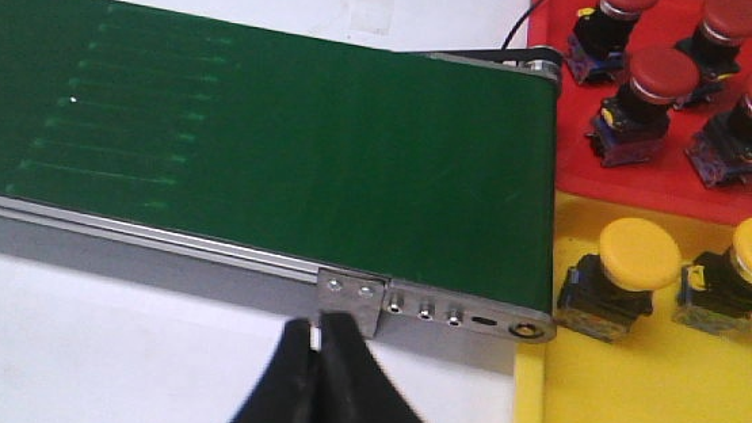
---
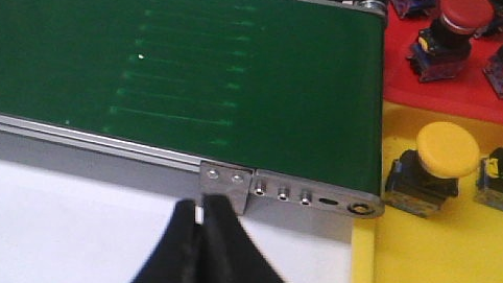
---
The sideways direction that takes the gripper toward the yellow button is right.
